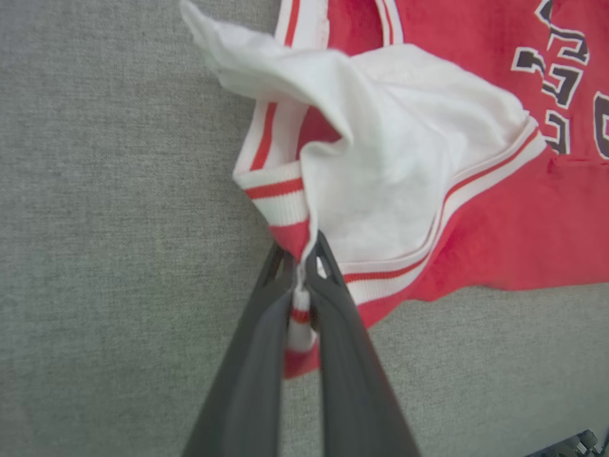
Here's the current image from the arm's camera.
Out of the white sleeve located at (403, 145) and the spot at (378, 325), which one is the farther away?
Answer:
spot at (378, 325)
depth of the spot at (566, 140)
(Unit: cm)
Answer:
17.9
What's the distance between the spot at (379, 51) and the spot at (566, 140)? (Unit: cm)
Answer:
13.2
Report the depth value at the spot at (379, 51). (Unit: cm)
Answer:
12.8
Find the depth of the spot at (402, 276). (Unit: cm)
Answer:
11.8
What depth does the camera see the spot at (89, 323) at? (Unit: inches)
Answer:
4.2
